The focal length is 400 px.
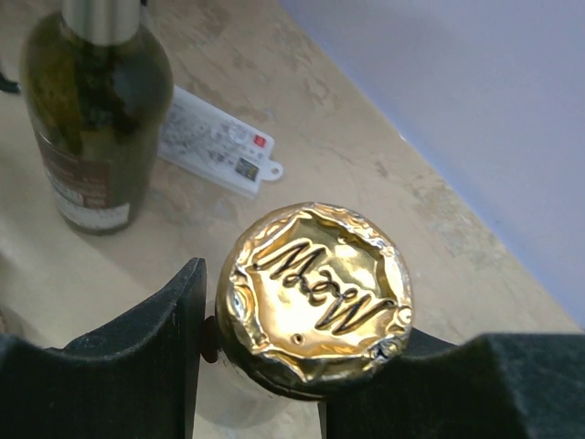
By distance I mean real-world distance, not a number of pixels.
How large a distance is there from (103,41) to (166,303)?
119 mm

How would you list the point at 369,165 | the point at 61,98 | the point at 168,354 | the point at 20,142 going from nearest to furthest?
the point at 168,354 < the point at 61,98 < the point at 20,142 < the point at 369,165

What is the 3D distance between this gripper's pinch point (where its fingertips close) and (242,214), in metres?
0.262

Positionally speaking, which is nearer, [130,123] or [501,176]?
[130,123]

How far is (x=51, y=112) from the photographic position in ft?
0.587

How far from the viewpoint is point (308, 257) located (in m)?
0.090

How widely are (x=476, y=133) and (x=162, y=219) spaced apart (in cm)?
37.8

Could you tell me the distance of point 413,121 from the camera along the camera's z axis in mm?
531

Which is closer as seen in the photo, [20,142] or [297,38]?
[20,142]

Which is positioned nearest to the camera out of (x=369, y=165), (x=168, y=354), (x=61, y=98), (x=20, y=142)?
(x=168, y=354)

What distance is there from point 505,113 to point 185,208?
0.363 m

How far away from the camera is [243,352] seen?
0.261 ft

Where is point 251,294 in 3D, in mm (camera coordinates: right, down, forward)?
(-9, 16, 85)

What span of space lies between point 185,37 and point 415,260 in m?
0.375

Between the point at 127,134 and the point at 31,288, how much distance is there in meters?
0.195

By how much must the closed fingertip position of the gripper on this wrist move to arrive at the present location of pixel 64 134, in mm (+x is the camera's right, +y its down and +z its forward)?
(-99, -59, 38)

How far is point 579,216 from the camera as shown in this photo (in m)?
0.482

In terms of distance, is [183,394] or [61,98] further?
[61,98]

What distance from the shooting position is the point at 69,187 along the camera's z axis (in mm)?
237

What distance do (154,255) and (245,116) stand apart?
19.0 cm

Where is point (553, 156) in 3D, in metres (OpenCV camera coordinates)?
(0.285, -0.068, 0.455)

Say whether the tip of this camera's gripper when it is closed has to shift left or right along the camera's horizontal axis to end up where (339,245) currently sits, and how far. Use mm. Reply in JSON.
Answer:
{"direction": "right", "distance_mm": 24}

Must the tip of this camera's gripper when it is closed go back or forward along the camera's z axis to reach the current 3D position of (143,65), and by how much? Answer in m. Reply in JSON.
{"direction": "forward", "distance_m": 0.032}

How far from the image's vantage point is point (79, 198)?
0.251 metres

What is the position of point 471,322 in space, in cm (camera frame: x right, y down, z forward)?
(21.5, 12.5, 49.4)

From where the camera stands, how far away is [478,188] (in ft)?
1.766

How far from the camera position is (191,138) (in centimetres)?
40.6
